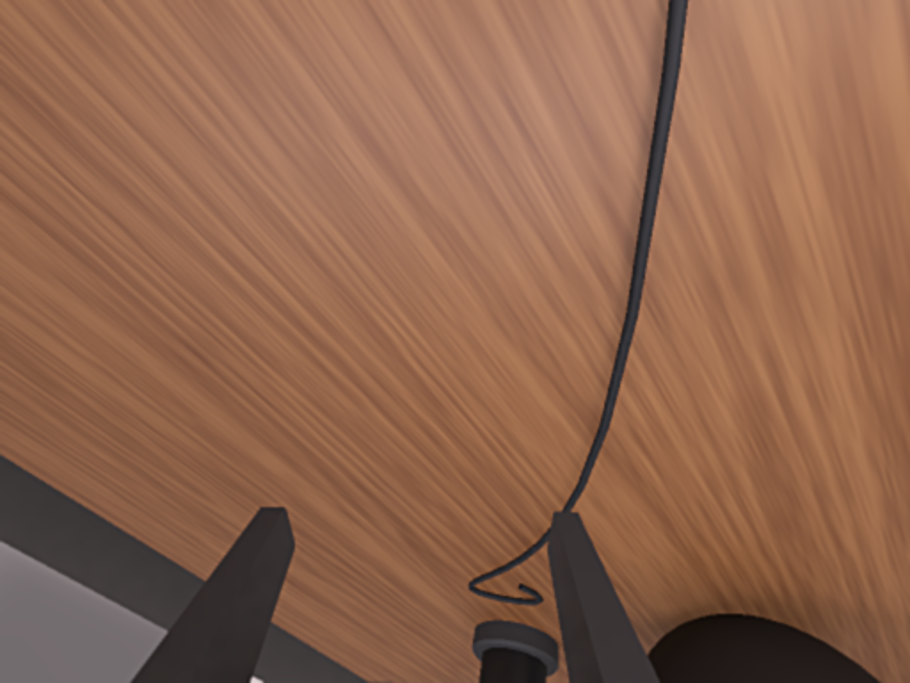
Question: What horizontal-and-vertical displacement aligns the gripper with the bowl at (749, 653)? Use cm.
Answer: right 20.2, then down 20.9

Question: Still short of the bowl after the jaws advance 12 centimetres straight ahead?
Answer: No.

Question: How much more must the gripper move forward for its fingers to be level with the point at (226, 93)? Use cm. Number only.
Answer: 12.3

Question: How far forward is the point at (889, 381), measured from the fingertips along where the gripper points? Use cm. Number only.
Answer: 8.2

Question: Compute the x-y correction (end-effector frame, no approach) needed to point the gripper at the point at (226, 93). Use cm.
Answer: left 8.7, then up 11.0

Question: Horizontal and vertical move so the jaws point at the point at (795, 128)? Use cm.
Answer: right 12.4, then up 9.7

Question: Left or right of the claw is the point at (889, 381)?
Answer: right

